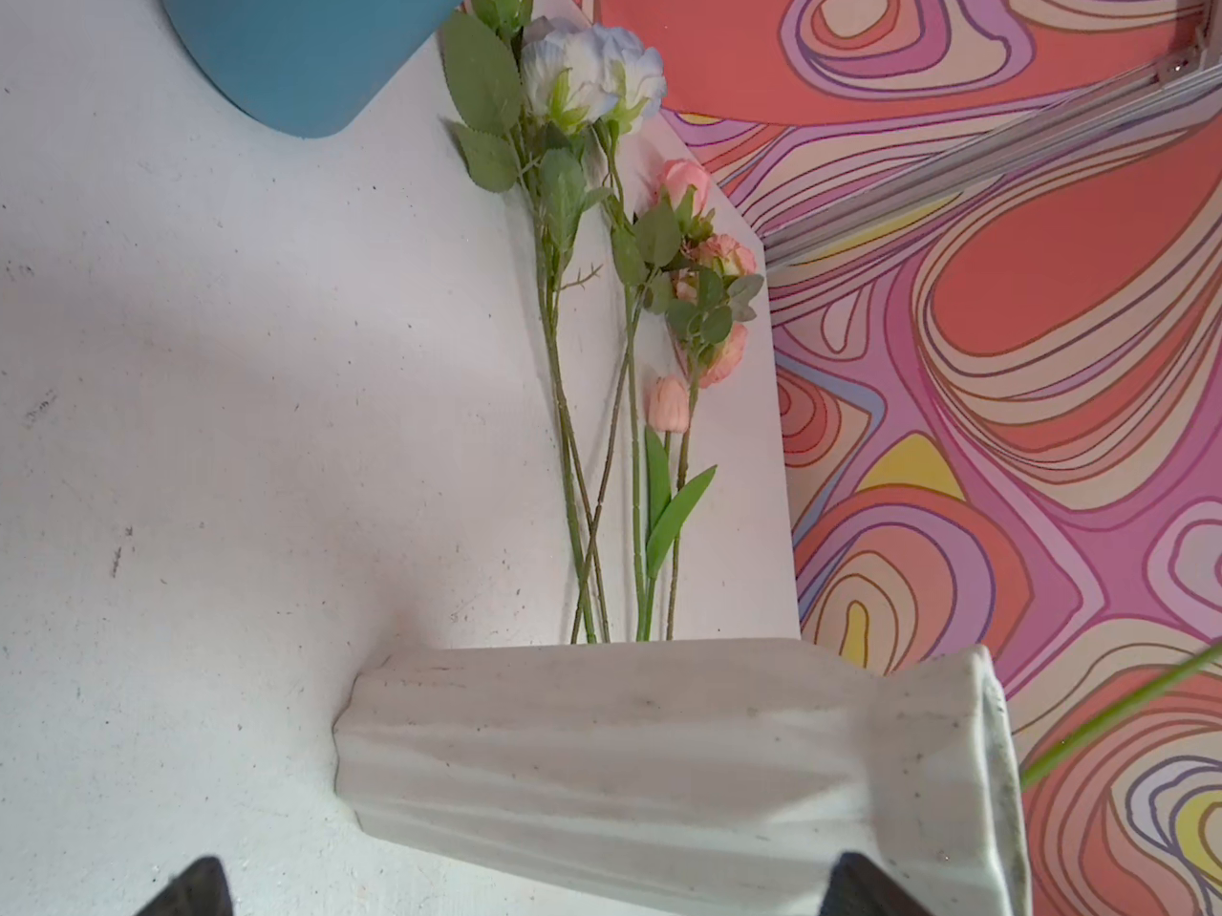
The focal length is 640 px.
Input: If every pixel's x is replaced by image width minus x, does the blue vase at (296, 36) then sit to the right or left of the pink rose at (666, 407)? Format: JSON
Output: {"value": "right"}
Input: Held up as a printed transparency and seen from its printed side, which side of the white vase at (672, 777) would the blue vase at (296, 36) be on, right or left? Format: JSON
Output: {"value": "left"}
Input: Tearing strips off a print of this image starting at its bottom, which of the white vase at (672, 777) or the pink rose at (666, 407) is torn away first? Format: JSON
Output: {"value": "the white vase"}
